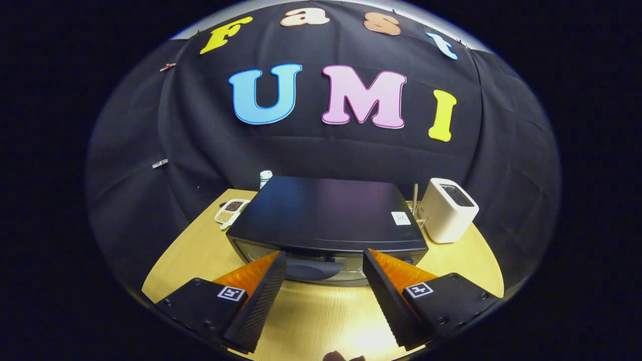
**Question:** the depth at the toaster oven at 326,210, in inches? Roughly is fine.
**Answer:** About 11 in.

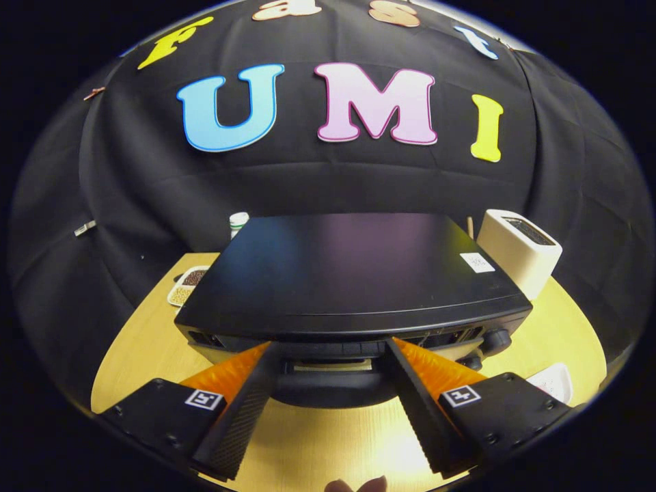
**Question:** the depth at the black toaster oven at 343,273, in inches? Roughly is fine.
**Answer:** About 8 in.

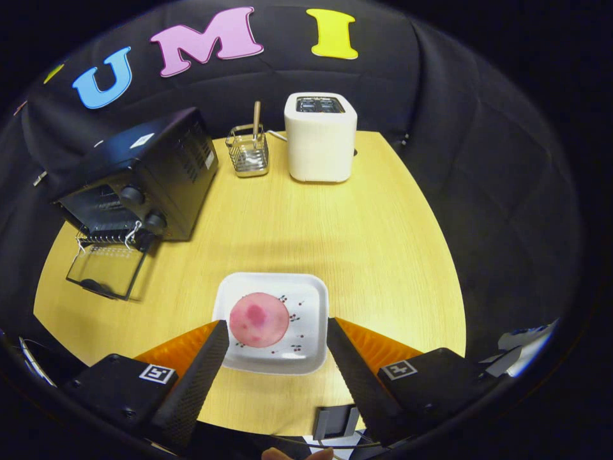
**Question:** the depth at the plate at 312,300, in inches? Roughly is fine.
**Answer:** About 11 in.

